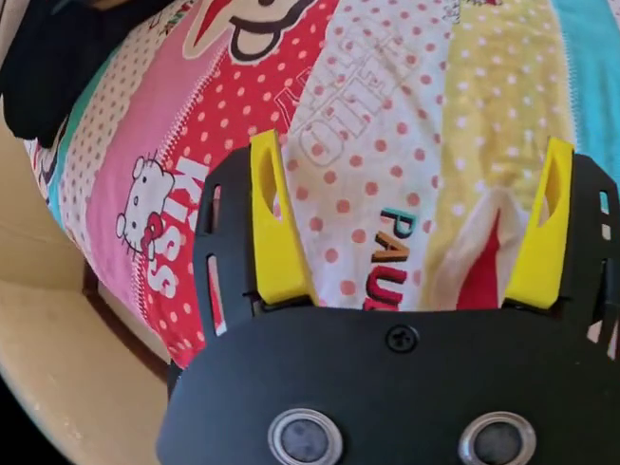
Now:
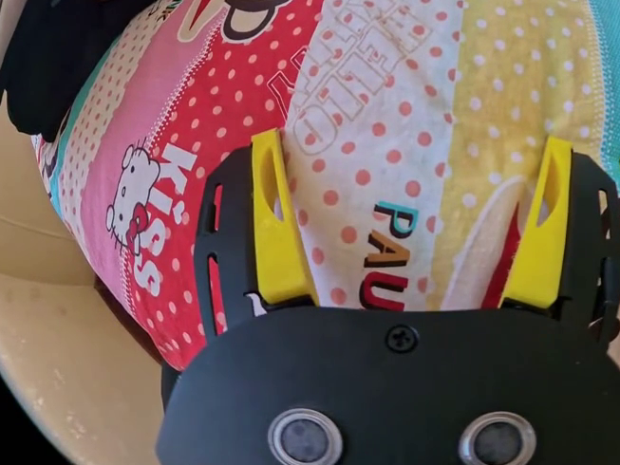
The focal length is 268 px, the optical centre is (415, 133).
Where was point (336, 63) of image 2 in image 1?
[340, 86]
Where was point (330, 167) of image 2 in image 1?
[341, 179]
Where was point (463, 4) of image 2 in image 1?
[450, 35]
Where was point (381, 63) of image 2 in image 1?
[380, 88]
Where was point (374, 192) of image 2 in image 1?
[380, 201]
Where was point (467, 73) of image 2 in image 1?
[453, 98]
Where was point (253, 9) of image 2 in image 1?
[258, 32]
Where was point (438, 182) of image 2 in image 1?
[433, 193]
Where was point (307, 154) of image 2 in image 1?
[317, 165]
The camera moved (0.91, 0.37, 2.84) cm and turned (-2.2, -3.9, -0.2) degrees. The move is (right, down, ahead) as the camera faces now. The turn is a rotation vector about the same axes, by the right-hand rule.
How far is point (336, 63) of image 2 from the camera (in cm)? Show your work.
Match in image 1: (340, 86)
Lens distortion: small
Corrected for the turn = (340, 86) rotated by (2.2, 3.9, 0.2) degrees = (359, 76)
Shift in x = 359 - 336 = 23 px
Pixels from centre = 359 - 415 = -56 px
Depth = (focal length * move right - pixels from centre * move ahead) / shift = (268 * 0.91 - (-56) * 2.84) / 23 = (243.88 - (-159.04)) / 23 = 402.92 / 23 = 17.5 cm
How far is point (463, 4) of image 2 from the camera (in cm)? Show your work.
Match in image 1: (450, 35)
Lens distortion: too large to triangulate
Depth by eye: about 18.1 cm
